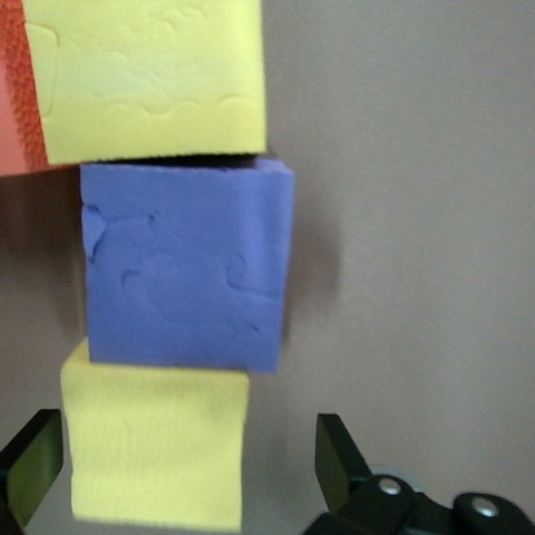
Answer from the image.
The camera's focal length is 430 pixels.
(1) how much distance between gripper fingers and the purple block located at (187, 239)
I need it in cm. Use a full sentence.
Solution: The straight-line distance between the gripper tips and the purple block located at (187, 239) is 8.3cm.
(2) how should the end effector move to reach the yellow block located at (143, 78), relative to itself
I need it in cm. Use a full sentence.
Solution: For the tool tip to get to the yellow block located at (143, 78), move it 0.8cm left, 11.6cm up and 4.5cm back.
